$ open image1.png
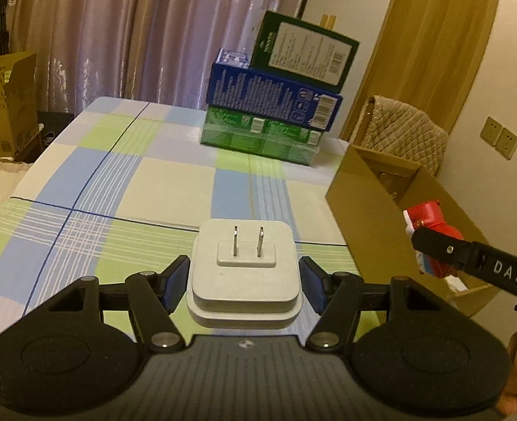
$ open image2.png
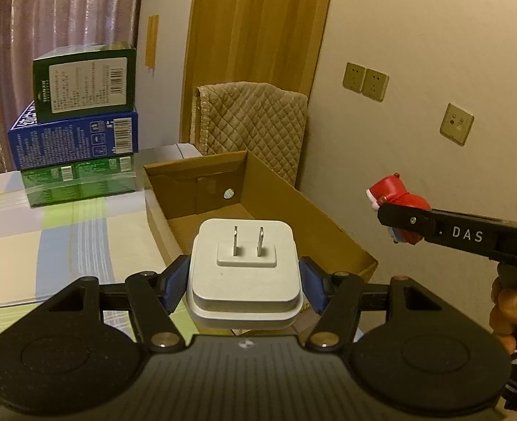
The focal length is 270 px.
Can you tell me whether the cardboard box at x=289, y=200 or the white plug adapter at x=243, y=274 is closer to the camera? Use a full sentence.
Comparing the cardboard box at x=289, y=200 with the white plug adapter at x=243, y=274, the nearer to the camera is the white plug adapter.

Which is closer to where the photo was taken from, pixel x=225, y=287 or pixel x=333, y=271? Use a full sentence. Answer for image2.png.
Of pixel x=225, y=287 and pixel x=333, y=271, the shallower in depth is pixel x=225, y=287.

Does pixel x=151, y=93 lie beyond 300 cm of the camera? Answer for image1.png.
No.

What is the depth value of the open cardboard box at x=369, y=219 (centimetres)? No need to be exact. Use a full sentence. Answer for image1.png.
In camera coordinates, the open cardboard box at x=369, y=219 has a depth of 41 cm.

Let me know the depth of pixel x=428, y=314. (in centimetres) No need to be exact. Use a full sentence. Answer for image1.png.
Pixel x=428, y=314 appears at a camera distance of 6 cm.

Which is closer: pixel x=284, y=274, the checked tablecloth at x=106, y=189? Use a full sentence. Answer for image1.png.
The nearer to the camera, of pixel x=284, y=274 and the checked tablecloth at x=106, y=189, is pixel x=284, y=274.

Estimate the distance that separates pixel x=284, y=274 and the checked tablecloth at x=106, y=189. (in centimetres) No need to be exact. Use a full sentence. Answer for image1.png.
Taking depth into account, pixel x=284, y=274 and the checked tablecloth at x=106, y=189 are 38 cm apart.

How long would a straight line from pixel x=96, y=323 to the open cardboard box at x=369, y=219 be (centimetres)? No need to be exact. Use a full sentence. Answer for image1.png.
Going straight from pixel x=96, y=323 to the open cardboard box at x=369, y=219 covers 41 cm.

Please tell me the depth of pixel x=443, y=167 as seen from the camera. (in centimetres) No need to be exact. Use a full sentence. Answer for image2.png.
The distance from the camera to pixel x=443, y=167 is 63 cm.

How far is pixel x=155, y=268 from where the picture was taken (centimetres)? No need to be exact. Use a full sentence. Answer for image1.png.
The distance from the camera to pixel x=155, y=268 is 32 cm.

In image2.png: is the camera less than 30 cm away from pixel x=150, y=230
No.

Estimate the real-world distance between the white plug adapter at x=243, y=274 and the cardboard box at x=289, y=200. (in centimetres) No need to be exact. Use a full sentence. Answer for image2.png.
The white plug adapter at x=243, y=274 and the cardboard box at x=289, y=200 are 34 cm apart.

